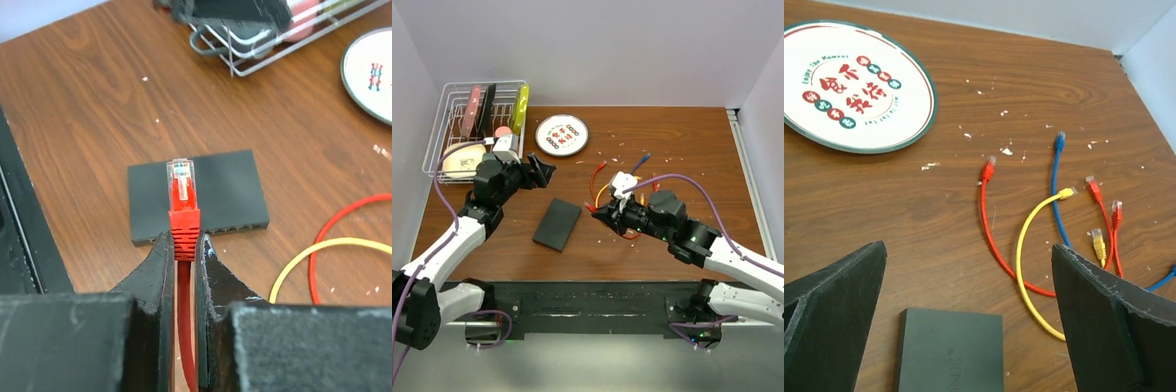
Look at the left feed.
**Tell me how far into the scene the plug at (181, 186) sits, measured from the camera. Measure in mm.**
~135 millimetres.

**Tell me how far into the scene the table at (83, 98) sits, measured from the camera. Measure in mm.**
~493 millimetres.

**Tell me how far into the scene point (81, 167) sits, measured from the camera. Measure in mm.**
~436 millimetres.

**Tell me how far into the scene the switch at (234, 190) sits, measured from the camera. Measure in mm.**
~383 millimetres.

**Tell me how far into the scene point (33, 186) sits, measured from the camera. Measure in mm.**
~425 millimetres.

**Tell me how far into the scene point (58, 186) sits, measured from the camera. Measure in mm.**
~423 millimetres.

